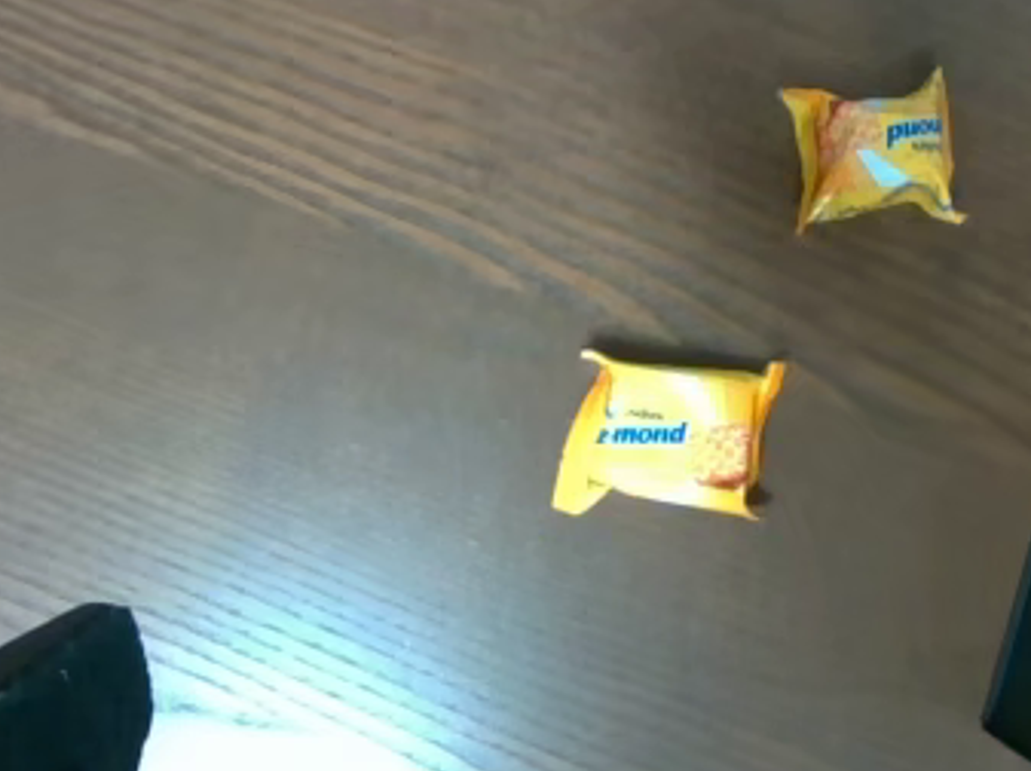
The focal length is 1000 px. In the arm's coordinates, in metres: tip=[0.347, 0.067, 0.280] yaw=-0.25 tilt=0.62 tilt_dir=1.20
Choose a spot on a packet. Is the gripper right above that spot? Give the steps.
Packet: pixel (665, 442)
Spot straight below the gripper: (527, 517)
Error right in the picture ~ 0.049 m
Error up in the picture ~ 0.029 m
Picture right, in the arm's axes = (cos(yaw), sin(yaw)) = (cos(-0.25), sin(-0.25)) = (0.969, -0.247)
Picture up, in the arm's axes = (-sin(yaw), cos(yaw)) = (0.247, 0.969)
Move = error right * picture right + error up * picture up = 0.049 * (0.969, -0.247) + 0.029 * (0.247, 0.969) = (0.055, 0.016) m
Goal = tip + move = (0.347, 0.067) + (0.055, 0.016) = (0.402, 0.083) m
Length of the move = sqrt(0.055**2 + 0.016**2) = 0.057 m
Lined up (within 0.02 m)? 0.057 >= 0.02, so no
